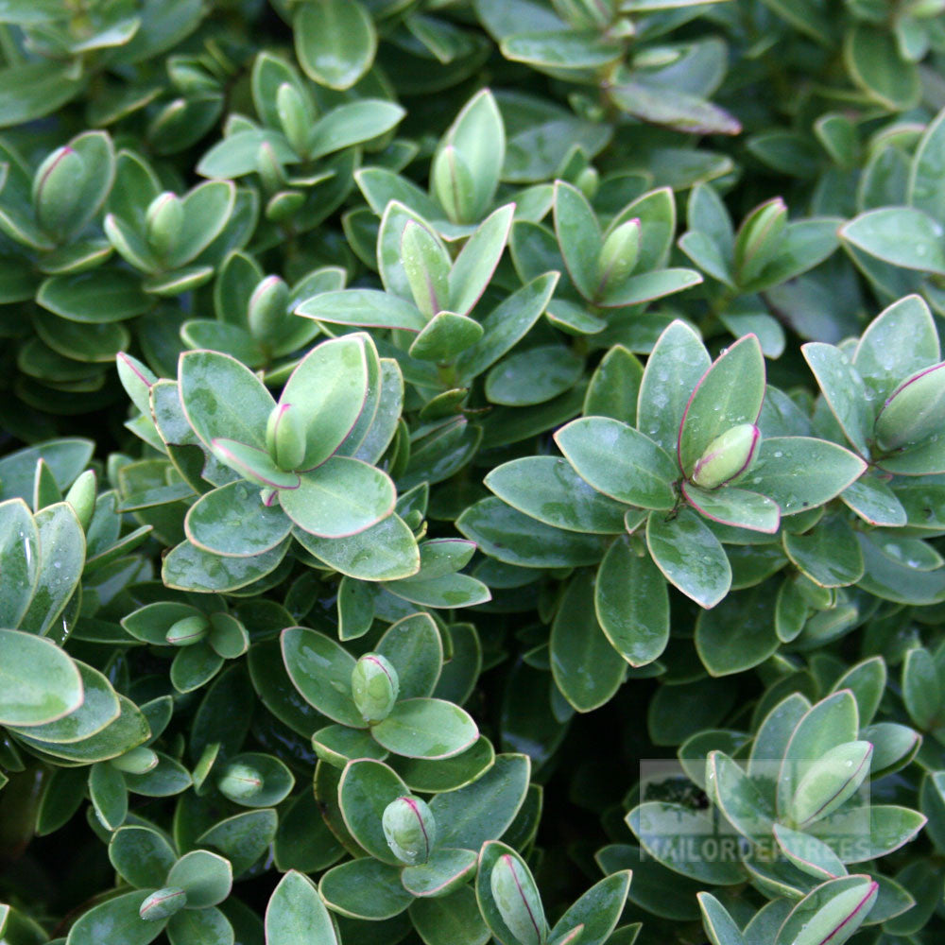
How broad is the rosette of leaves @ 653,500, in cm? Maybe 4.8 centimeters.
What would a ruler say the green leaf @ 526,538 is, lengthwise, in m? Maybe 0.023 meters.
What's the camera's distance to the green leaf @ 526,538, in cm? Approximately 23.6 centimeters.
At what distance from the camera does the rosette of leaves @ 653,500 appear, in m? Close to 0.219 meters.
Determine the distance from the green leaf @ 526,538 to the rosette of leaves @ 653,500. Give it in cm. About 2.5 centimeters apart.
